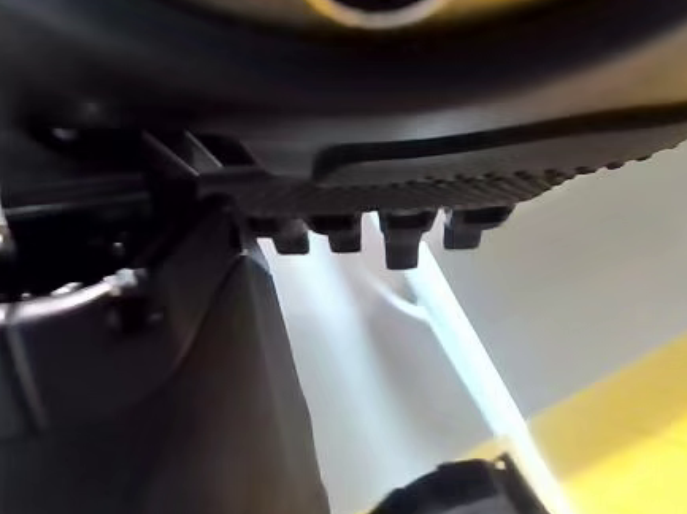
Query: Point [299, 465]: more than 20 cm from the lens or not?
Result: No
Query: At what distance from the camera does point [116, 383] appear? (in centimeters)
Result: 4.8
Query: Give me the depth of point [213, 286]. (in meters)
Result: 0.062
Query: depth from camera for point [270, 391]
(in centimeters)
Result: 7.2
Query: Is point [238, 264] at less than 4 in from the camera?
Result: Yes
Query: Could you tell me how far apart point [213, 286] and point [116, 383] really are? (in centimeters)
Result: 1.8
